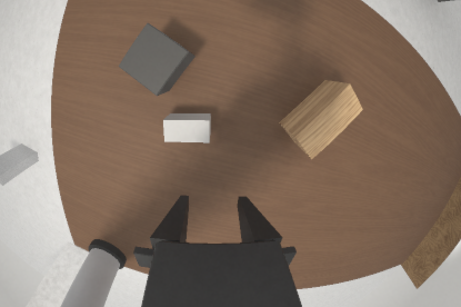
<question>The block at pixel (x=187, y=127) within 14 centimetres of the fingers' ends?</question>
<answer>Yes.</answer>
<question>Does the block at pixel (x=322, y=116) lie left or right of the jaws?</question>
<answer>Right.</answer>
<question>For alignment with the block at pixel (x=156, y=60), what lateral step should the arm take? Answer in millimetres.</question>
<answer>Left 50 millimetres.</answer>
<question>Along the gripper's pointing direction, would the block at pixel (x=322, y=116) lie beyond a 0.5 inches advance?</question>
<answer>Yes.</answer>
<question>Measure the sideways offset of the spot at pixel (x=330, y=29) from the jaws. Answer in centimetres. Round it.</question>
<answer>Right 15 centimetres.</answer>
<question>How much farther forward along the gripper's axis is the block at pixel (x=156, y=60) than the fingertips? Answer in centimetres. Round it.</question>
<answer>4 centimetres.</answer>
